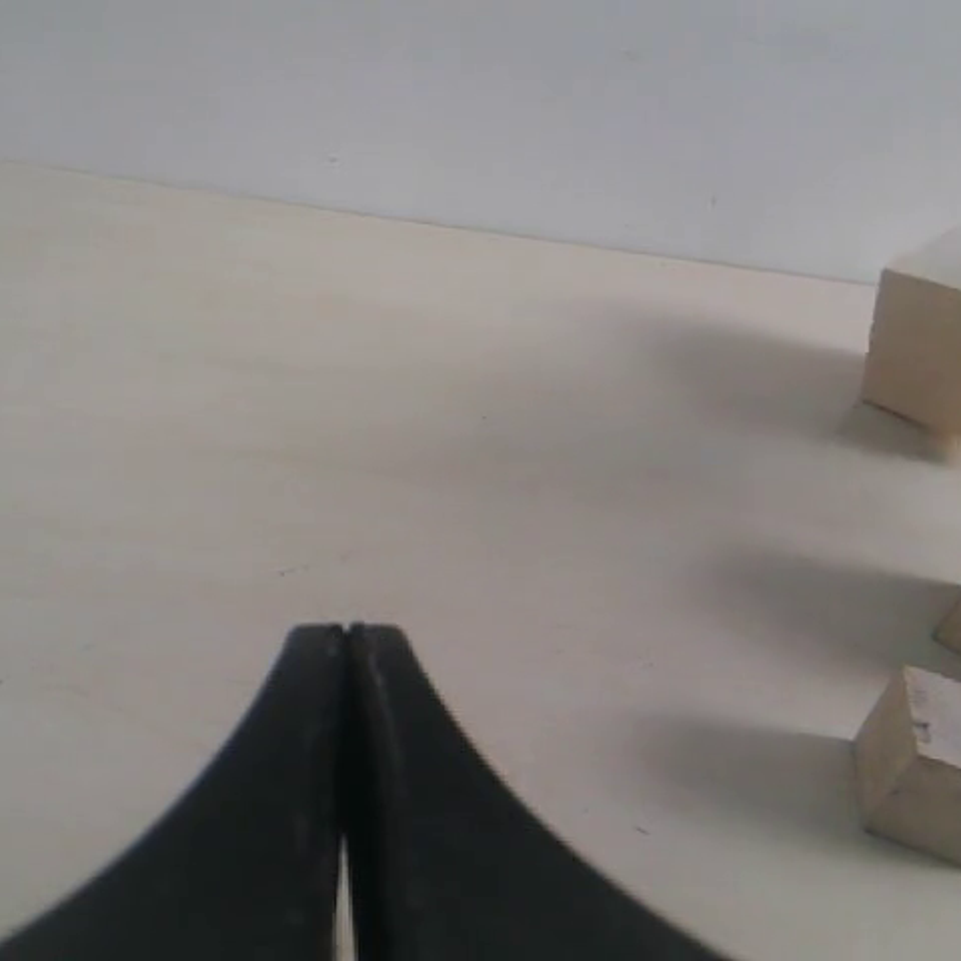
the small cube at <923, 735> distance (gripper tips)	25.8 cm
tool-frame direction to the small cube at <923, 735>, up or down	down
